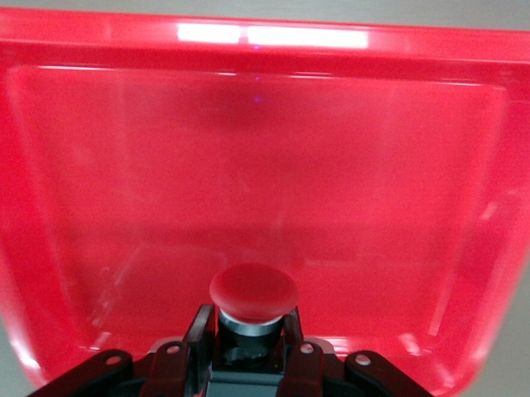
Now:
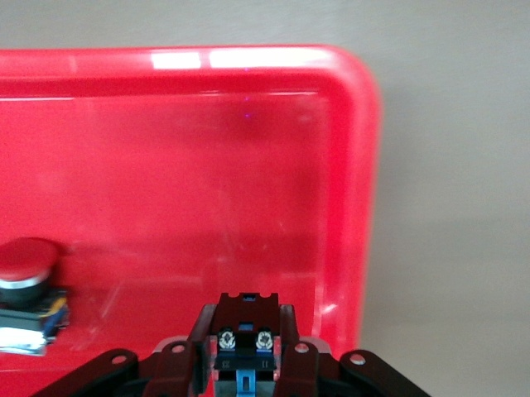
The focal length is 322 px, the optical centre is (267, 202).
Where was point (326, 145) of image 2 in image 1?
[491, 142]
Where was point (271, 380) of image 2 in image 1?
moved
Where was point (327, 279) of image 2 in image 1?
[458, 279]
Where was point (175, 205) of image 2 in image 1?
[318, 195]
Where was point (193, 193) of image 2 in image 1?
[340, 183]
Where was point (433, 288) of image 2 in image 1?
out of view
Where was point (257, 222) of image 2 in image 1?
[399, 217]
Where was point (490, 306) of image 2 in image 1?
out of view
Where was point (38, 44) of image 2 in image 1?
[209, 11]
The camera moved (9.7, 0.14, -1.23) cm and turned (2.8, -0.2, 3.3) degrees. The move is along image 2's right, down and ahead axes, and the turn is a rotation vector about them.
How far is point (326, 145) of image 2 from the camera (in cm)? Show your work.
In image 1: (491, 142)
Lens distortion: small
Without the rotation = (491, 142) rotated by (-2.8, 0.2, -3.3) degrees = (487, 145)
Disparity in x = 487 − 326 = 161 px
Pixels from centre = 487 − 267 = 220 px
Depth = (focal length × move right − pixels from centre × move ahead) / disparity = (322 × 9.7 − 220 × (-1.23)) / 161 = (3123.4 − (-270.6)) / 161 = 3394 / 161 = 21.1 cm
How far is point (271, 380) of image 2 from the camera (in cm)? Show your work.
In image 1: it moved, so can't triangulate
Depth ≈ 13.0 cm
